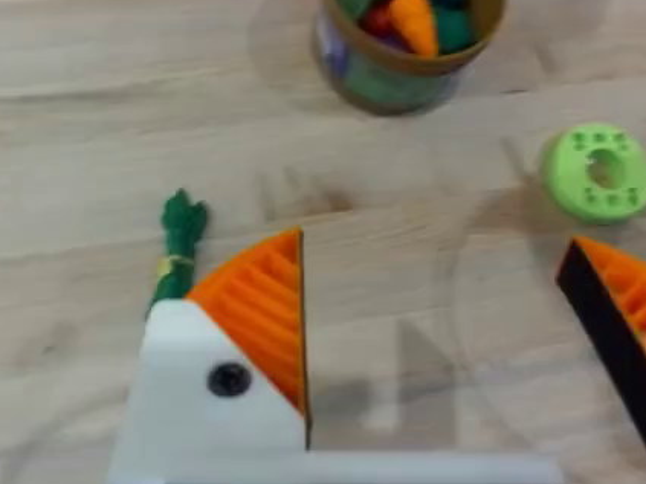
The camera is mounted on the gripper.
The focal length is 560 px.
Please report the distance between the lens and the spot at x=605, y=173. Roughly is fine.
Answer: 532mm.
Which has more distance from the camera: the spot at x=385, y=402 or the spot at x=318, y=70?
Answer: The spot at x=318, y=70.
Depth reading at the spot at x=582, y=373? Roughly is fine.
Answer: 461mm.
How far do you reckon the spot at x=504, y=400 is from the spot at x=582, y=373? Roughly is fine.
Answer: 73mm.
